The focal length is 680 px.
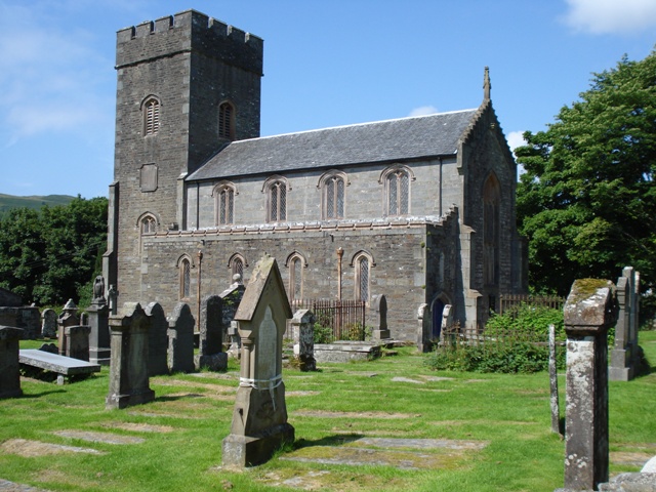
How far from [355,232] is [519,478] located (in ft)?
69.5

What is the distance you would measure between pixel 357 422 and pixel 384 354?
1084cm

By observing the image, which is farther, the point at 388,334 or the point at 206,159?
the point at 206,159

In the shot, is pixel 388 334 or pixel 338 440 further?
pixel 388 334

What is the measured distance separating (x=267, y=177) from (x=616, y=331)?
75.8 ft

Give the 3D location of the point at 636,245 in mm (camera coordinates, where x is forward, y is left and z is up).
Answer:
(33969, -15388, 26)

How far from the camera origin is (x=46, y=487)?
7863mm

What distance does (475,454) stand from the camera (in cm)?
825

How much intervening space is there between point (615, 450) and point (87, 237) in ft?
172

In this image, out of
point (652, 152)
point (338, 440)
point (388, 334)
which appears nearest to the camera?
point (338, 440)

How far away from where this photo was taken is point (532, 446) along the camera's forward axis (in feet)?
28.1

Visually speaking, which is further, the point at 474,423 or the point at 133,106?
the point at 133,106

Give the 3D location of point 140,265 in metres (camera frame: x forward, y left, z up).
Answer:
(38.19, 10.51, -1.12)

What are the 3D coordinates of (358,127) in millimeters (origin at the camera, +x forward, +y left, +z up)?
(35219, -1566, 6132)

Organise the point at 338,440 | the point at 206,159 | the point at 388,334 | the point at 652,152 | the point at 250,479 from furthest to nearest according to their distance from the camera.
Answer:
1. the point at 206,159
2. the point at 652,152
3. the point at 388,334
4. the point at 338,440
5. the point at 250,479

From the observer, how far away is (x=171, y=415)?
37.7 feet

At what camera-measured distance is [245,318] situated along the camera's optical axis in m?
8.66

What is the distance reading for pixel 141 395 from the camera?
12477mm

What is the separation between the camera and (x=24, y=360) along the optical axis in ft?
50.6

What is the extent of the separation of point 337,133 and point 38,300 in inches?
1194

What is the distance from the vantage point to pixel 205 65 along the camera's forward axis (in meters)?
40.3

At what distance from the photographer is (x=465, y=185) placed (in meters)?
29.7

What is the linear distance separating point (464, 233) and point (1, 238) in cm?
4086
